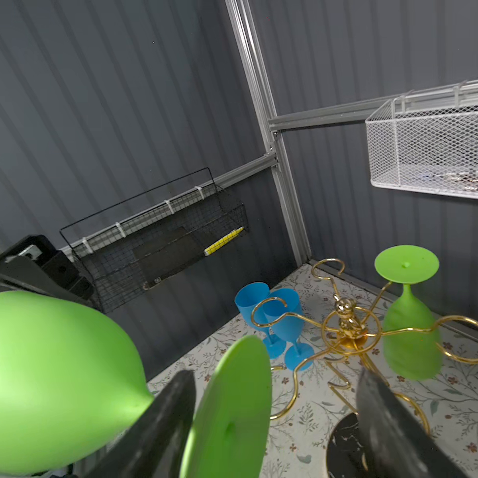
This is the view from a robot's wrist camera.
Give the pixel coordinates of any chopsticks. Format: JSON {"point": null}
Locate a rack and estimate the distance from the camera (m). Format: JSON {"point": [344, 327], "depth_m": 0.300}
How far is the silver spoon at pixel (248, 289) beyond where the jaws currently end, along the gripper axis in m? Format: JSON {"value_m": null}
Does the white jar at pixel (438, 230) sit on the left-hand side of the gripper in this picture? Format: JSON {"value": null}
